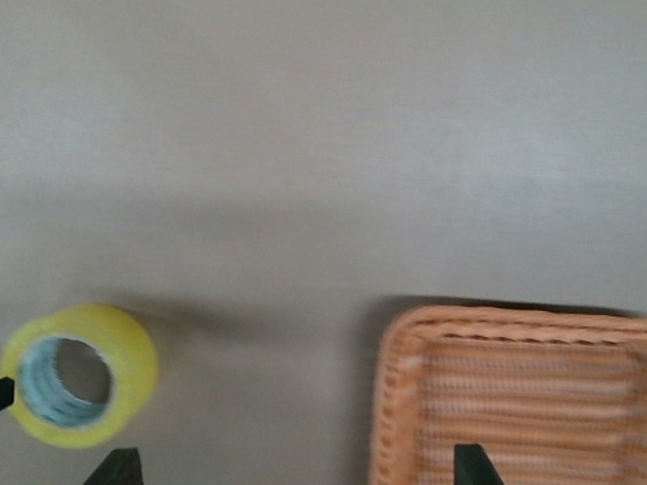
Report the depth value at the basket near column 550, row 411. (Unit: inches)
16.6
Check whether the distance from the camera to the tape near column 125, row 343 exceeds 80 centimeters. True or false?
False.
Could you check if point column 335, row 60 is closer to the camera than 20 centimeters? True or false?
False.
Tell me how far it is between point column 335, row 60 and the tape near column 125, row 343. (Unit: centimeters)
27.2
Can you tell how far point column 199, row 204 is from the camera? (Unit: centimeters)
43.1
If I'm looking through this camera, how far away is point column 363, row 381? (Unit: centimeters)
43.1
